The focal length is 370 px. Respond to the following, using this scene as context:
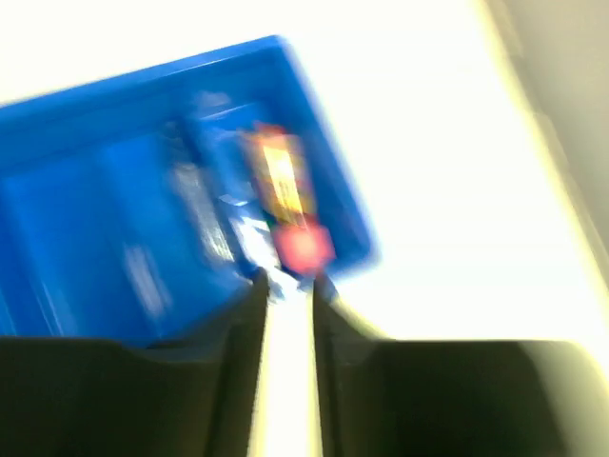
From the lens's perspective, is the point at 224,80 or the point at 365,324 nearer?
the point at 365,324

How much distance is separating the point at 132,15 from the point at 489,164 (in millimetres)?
394

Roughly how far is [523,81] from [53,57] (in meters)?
0.498

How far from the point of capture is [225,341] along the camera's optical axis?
0.097 m

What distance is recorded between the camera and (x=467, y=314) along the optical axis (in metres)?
0.376

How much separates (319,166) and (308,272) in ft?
0.286

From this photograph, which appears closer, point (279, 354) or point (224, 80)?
point (224, 80)

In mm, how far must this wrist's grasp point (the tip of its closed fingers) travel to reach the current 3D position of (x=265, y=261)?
158

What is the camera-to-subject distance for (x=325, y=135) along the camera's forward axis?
10.99 inches

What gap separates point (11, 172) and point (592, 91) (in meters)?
0.559

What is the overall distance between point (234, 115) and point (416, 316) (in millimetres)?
261

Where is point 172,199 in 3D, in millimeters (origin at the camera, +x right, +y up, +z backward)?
(-117, 31, -329)

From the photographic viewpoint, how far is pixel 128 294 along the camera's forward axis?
0.312 m

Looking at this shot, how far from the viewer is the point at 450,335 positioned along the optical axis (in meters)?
0.370

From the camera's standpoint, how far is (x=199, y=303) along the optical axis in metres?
0.322

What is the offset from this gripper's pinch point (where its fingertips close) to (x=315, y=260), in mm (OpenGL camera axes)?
(15, -5, -155)

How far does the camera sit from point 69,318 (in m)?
0.301

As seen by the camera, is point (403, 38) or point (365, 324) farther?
point (403, 38)

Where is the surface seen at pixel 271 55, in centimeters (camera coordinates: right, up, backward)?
(-2.6, 14.1, -29.3)

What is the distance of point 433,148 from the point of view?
0.395 metres

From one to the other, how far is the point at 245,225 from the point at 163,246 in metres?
0.082

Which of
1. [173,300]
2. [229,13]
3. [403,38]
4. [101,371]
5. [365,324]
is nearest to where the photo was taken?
[101,371]

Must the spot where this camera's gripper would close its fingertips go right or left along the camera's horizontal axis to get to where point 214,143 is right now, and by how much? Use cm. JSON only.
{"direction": "left", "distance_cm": 6.5}

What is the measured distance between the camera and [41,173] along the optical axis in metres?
0.310

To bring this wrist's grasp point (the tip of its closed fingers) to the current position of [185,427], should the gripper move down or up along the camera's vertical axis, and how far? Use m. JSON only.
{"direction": "down", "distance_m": 0.018}

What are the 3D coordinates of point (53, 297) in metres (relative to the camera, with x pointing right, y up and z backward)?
(-0.205, -0.051, -0.300)

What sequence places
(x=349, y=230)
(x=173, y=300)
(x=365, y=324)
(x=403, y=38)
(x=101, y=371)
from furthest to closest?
1. (x=403, y=38)
2. (x=173, y=300)
3. (x=349, y=230)
4. (x=365, y=324)
5. (x=101, y=371)
